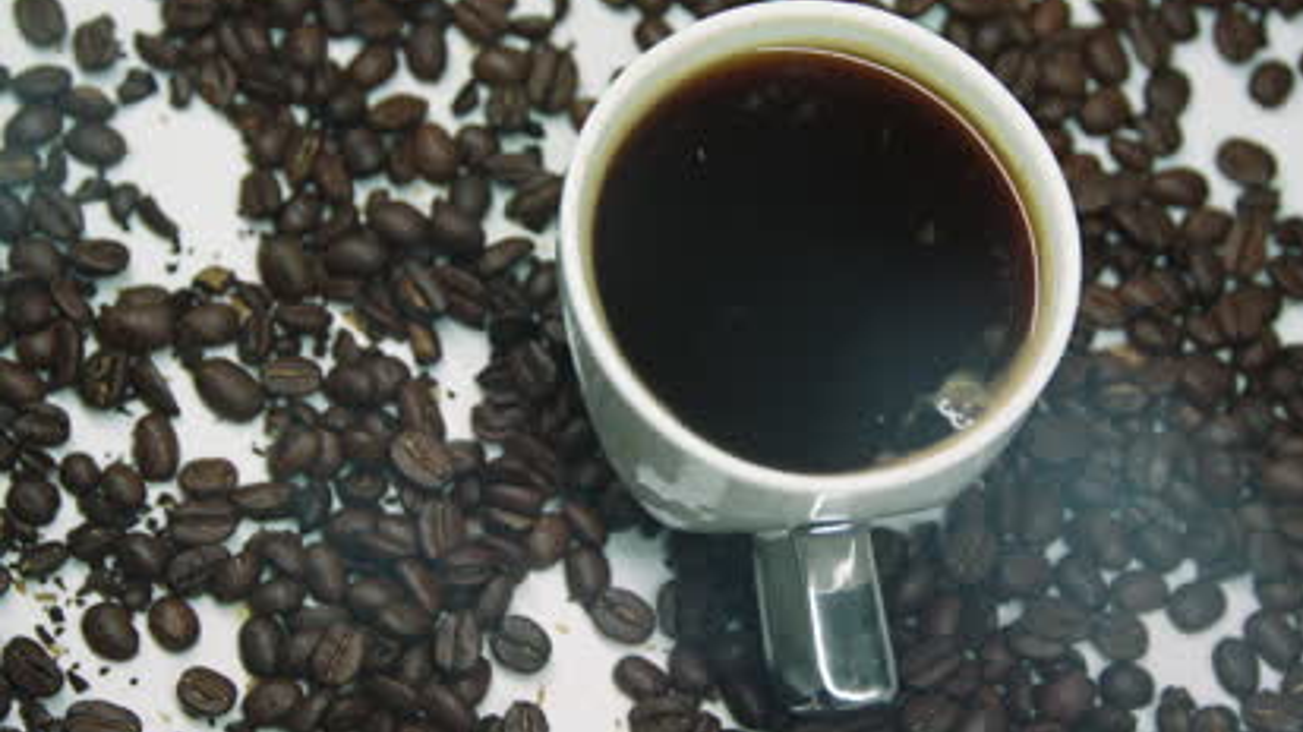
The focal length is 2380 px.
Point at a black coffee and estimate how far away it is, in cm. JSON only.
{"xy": [812, 260], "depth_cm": 39.9}
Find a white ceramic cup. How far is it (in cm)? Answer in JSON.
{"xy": [755, 493], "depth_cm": 36.7}
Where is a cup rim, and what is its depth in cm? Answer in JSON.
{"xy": [818, 33], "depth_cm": 39.3}
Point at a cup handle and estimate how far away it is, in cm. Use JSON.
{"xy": [825, 616], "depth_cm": 39.4}
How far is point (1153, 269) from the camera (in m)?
0.481
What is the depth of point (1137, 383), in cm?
46.7
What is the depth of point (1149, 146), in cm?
49.0
